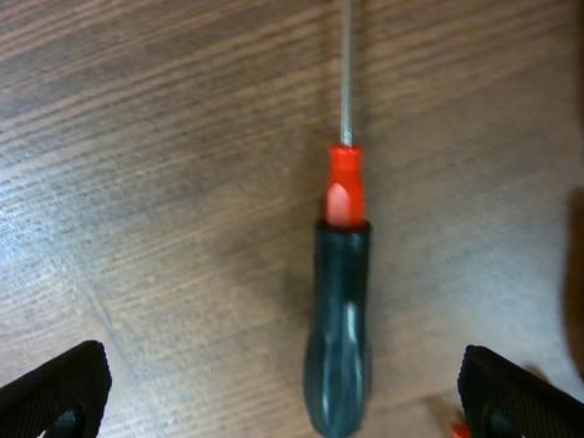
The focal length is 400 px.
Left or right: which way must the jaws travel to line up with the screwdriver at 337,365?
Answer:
Right, I think.
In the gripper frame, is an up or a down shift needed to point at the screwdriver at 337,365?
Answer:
Go down.
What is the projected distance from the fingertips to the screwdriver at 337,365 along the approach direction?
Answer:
The screwdriver at 337,365: 24 millimetres.
